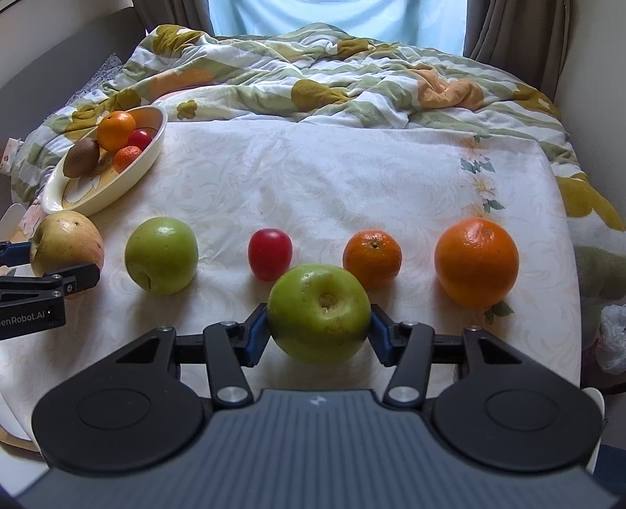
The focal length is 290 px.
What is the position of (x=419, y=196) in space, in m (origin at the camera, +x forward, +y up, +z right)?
(0.224, 0.035, 0.083)

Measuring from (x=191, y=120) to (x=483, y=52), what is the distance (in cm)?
114.7

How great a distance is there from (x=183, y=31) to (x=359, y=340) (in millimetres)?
1228

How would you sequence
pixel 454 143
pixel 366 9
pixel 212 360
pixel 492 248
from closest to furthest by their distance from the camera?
pixel 212 360 → pixel 492 248 → pixel 454 143 → pixel 366 9

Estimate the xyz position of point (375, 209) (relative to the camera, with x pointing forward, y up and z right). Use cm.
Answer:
(22.0, 2.3, 4.5)

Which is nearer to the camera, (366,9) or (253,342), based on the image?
(253,342)

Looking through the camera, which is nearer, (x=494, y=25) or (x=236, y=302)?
(x=236, y=302)

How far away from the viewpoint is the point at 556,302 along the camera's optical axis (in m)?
0.147

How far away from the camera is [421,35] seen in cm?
104.8

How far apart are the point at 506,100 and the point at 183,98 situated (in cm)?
93.1

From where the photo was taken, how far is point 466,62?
2.717 ft

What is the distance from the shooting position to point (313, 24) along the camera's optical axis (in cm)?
100.5

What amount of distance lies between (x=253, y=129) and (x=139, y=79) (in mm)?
953

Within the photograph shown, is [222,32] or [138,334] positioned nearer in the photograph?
[138,334]

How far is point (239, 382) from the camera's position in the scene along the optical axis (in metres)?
0.063

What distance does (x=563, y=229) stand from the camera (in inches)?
6.94

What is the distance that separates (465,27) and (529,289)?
136.8 centimetres

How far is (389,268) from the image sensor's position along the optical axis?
6.45 inches

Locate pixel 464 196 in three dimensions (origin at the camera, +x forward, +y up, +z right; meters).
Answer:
(0.220, 0.037, 0.124)

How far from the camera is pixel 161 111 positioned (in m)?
0.294

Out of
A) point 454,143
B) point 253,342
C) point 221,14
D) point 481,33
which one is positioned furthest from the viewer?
point 221,14

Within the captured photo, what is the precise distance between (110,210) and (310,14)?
1379mm

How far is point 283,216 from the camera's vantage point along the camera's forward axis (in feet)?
0.727
